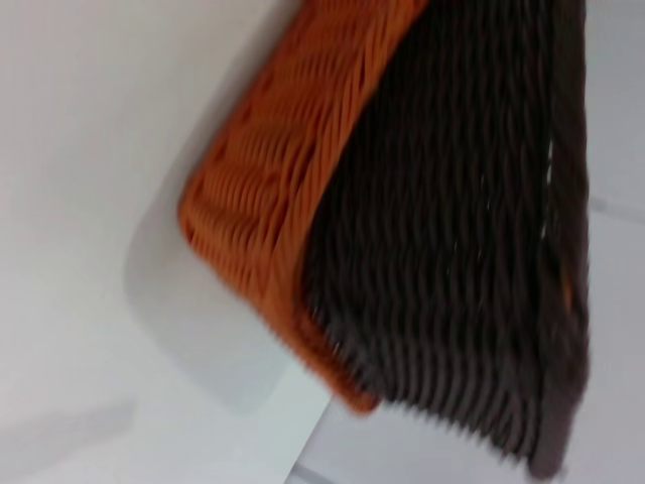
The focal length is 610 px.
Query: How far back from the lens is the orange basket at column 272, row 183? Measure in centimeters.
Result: 24.1 cm
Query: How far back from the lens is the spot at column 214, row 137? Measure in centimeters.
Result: 29.9 cm
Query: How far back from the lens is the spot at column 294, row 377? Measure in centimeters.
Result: 47.5 cm
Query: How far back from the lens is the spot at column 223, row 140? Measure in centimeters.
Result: 28.6 cm
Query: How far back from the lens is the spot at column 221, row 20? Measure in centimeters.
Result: 28.0 cm
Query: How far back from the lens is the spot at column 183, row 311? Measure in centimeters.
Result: 32.2 cm
